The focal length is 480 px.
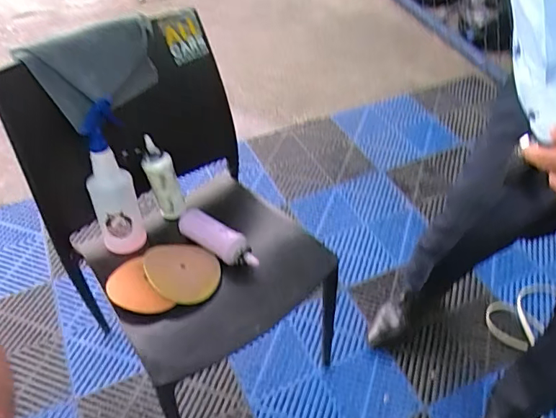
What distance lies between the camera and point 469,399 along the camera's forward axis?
4.049 feet

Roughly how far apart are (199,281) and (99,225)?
24.6cm

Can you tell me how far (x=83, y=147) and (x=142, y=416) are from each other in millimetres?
717

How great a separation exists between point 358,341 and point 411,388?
190mm

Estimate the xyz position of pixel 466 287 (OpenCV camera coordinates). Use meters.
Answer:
(0.566, 0.235, 1.447)

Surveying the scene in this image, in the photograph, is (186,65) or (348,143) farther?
(348,143)

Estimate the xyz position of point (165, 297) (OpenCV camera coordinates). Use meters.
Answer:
(-0.212, 0.166, 0.906)

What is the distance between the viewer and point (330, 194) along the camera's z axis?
1.829 metres

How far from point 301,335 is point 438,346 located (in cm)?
38.0

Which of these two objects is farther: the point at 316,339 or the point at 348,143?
the point at 348,143

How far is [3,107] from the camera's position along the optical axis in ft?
2.740

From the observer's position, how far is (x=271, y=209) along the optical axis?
1.132 metres

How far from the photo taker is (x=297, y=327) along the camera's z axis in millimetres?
1415

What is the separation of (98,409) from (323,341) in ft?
2.105

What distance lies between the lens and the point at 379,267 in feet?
5.103

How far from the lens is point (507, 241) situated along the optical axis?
83.8cm

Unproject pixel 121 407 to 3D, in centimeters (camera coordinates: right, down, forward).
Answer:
(-41.2, 52.1, 126.6)

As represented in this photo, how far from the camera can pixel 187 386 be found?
1.241 meters

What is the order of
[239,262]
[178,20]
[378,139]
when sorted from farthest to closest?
[378,139] > [178,20] > [239,262]

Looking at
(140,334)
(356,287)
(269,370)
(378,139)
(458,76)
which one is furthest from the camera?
(458,76)

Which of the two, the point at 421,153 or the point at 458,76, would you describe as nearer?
the point at 421,153

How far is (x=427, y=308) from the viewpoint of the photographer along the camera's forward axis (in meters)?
1.388

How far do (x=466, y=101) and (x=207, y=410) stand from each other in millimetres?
1620
